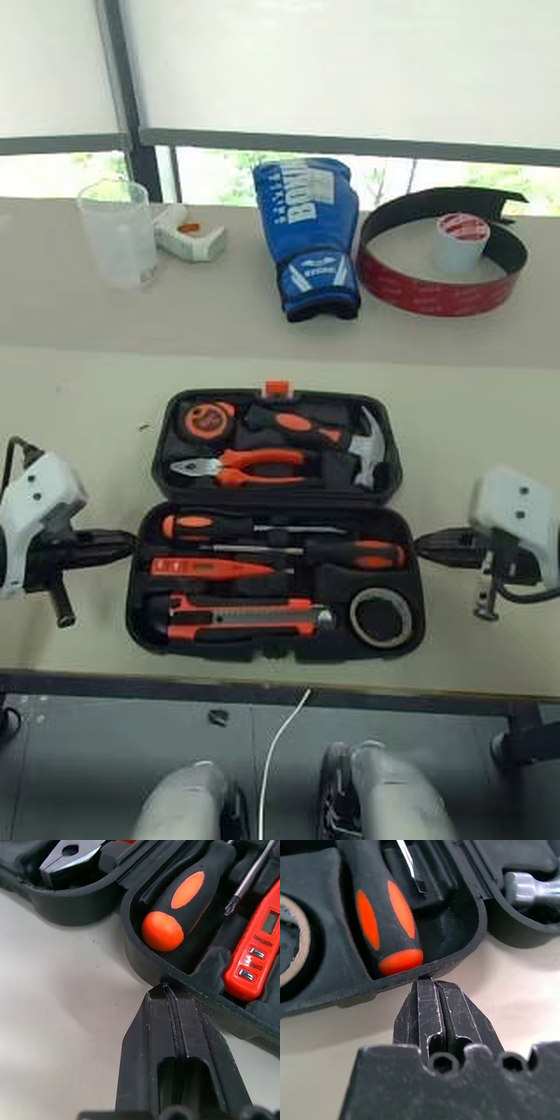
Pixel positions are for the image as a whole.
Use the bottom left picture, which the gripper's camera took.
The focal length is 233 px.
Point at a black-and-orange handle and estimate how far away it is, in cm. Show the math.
Position in the image: (185, 899)
Opposite edges: (171, 882), (206, 907)
Size in pixels = √((206 − 171)² + (907 − 882)²) = 43 px
True size ≈ 2.0 cm
Distance from the camera = focal length × true size / size in pixels = 233 × 2.0 / 43 = 10.8 cm
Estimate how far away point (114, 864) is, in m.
0.110
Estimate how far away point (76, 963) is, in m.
0.114
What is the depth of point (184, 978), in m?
0.091
